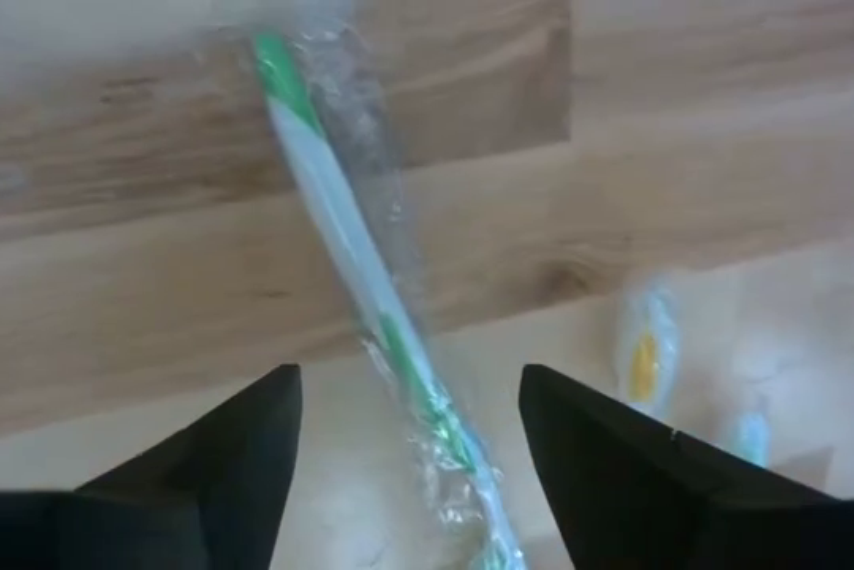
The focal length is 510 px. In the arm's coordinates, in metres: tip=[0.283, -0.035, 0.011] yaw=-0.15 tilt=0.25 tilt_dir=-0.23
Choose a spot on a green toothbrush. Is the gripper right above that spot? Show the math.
Green toothbrush: at (355, 269)
Going straight down, the gripper lands at: (391, 335)
Gap right in the image ≈ -0.010 m
Gap up in the image ≈ 0.019 m
Image right, in the arm's axes = (cos(yaw), sin(yaw)) = (cos(-0.15), sin(-0.15)) = (0.989, -0.149)
Image up, in the arm's axes = (-sin(yaw), cos(yaw)) = (0.149, 0.989)
Move = gap right × image right + gap up × image up = -0.010 × (0.989, -0.149) + 0.019 × (0.149, 0.989) = (-0.007, 0.020) m
Goal = tip + move = (0.283, -0.035) + (-0.007, 0.020) = (0.276, -0.015) m
Length of the move = √((-0.007)² + 0.020²) = 0.021 m
Lined up (within 0.02 m)? 0.021 ≥ 0.02, so no
